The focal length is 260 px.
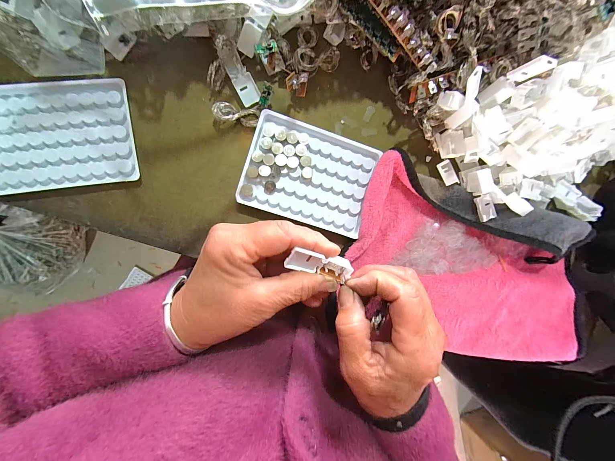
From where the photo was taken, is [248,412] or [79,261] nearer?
[248,412]

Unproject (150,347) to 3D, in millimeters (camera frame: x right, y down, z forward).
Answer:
(-107, 80, 176)

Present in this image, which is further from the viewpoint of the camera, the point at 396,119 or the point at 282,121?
the point at 396,119

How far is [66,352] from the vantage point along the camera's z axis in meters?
0.173

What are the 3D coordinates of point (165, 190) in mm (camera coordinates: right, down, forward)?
(-137, -38, 251)

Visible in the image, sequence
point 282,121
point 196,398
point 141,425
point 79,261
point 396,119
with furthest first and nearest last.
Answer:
point 79,261 > point 396,119 > point 282,121 > point 196,398 > point 141,425

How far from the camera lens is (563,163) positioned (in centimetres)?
26.3

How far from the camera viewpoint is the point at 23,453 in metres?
0.123

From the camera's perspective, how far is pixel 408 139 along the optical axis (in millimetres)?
282

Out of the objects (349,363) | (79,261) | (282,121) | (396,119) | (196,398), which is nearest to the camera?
(196,398)

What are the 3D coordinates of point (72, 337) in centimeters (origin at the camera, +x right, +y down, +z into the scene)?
(-16.0, 7.3, 17.7)

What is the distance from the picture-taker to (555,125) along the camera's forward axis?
0.787 feet

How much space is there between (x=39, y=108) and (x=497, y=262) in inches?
18.96

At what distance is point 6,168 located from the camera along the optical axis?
9.00 inches

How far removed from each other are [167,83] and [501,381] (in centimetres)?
92.5

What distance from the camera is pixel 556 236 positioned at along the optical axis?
266 millimetres

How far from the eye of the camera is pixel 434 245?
0.930 ft

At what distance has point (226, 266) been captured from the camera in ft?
0.558

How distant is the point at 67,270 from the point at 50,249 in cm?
10.3

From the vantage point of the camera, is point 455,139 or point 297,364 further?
point 455,139

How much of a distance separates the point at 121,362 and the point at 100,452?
0.057 m

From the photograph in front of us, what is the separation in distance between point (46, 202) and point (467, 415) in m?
1.491

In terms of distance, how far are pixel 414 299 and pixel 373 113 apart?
199 millimetres
